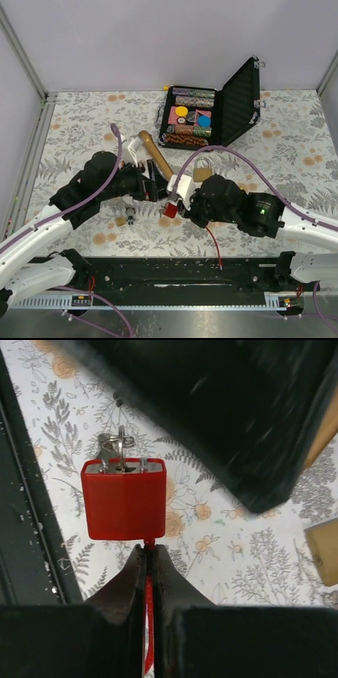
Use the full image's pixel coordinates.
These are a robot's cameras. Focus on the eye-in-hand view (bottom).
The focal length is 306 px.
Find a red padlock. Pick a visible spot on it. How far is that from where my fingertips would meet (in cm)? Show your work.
Where the fingertips would meet: pixel (149, 550), depth ≈ 14.9 cm
Red padlock: pixel (123, 507), depth ≈ 12.1 cm
Ahead = object depth − fingertip depth = 12.1 − 14.9 = -2.8 cm
Right of the fingertips ≈ -1.0 cm
Down from the fingertips ≈ -2.0 cm
Distance = √(ahead² + right² + down²) = √((-2.8)² + (-1.0)² + (-2.0)²) = 3.6 cm
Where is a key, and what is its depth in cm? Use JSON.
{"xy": [119, 452], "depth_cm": 12.4}
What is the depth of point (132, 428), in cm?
34.5
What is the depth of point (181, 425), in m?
0.064
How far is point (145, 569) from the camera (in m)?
0.110
